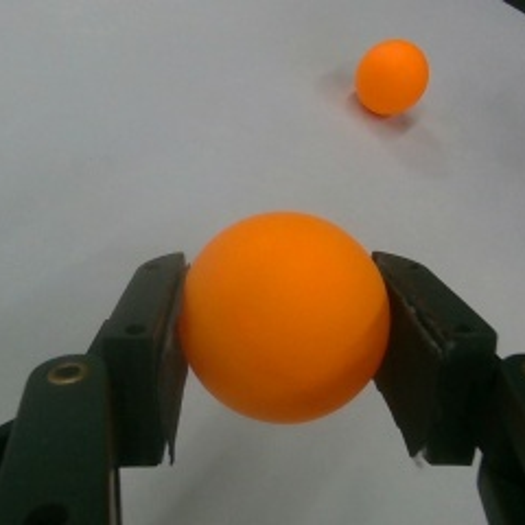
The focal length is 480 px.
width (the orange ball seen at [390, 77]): 4 centimeters
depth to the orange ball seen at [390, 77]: 25 centimeters
